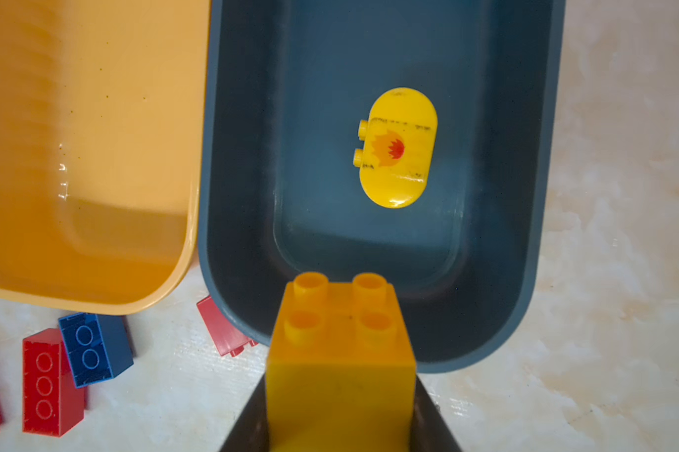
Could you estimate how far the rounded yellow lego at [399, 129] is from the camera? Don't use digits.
nineteen centimetres
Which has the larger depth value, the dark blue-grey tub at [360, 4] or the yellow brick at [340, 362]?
the dark blue-grey tub
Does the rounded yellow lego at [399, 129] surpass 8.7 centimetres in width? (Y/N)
N
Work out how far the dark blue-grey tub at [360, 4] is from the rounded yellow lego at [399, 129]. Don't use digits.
nine centimetres
